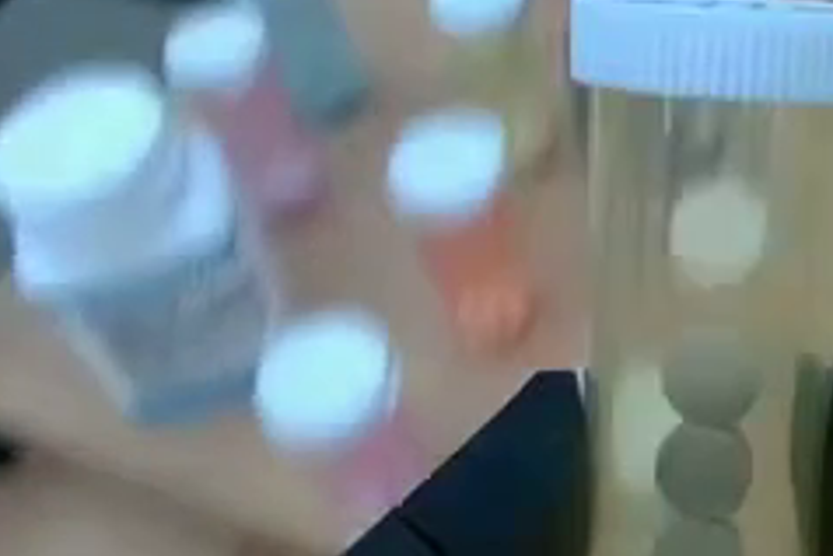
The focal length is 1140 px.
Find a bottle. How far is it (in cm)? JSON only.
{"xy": [138, 253], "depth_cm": 24.7}
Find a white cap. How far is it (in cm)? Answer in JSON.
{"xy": [659, 43], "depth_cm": 8.4}
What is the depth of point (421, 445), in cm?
27.7
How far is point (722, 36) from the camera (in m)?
0.082
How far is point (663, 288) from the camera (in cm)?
9.4
